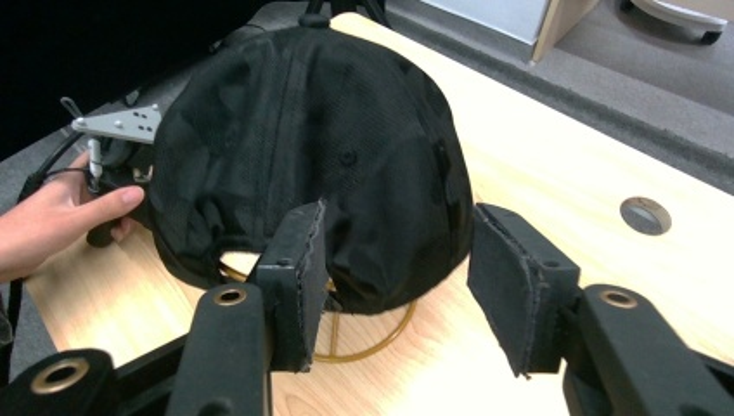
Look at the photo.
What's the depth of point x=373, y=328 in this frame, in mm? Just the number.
357
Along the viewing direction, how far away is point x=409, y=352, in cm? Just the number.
34.3
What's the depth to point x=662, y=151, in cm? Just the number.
118.8
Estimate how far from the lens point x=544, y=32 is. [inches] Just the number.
53.2
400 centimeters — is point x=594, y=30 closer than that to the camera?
Yes
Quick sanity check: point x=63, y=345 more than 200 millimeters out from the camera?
Yes
